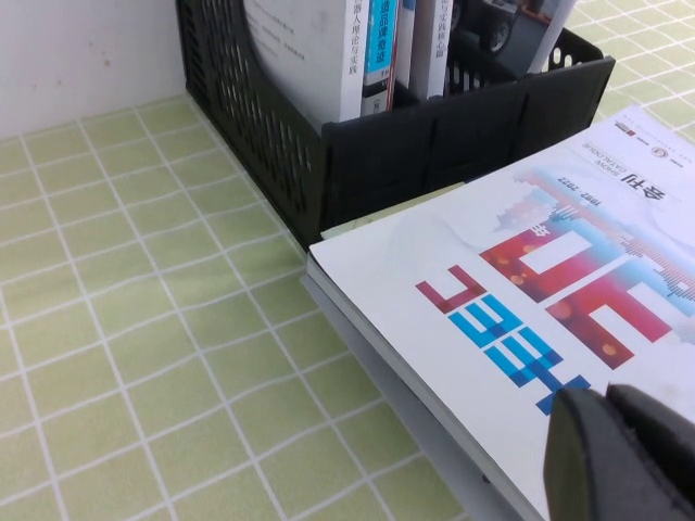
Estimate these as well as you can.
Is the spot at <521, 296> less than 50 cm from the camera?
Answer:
Yes.
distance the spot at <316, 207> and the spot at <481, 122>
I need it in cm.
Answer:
Estimated: 13.4 cm.
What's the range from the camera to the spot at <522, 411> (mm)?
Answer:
317 mm or so.
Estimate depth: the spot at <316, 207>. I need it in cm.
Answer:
Roughly 45.2 cm.
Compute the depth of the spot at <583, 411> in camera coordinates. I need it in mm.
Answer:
Maybe 100 mm.
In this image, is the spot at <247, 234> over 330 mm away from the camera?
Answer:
Yes.
